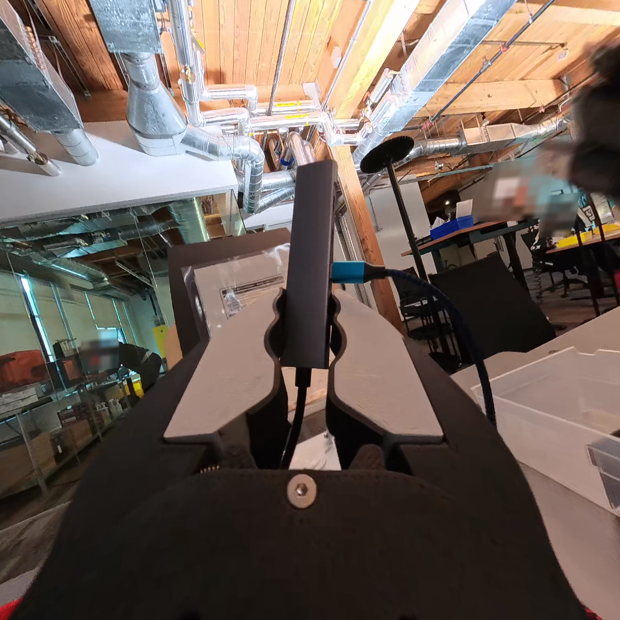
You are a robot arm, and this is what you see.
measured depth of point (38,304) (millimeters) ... 4369
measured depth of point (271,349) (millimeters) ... 90
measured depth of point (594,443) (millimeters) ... 262
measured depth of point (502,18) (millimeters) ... 2950
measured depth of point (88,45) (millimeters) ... 2053
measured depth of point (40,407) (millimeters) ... 2920
